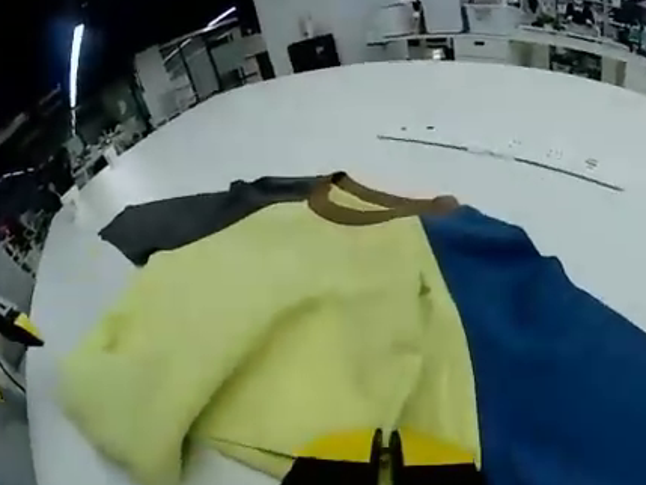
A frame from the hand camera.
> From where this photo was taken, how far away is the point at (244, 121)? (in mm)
716
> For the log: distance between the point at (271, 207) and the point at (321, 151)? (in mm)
141
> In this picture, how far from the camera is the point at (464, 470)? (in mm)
63
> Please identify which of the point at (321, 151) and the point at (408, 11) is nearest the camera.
point at (321, 151)
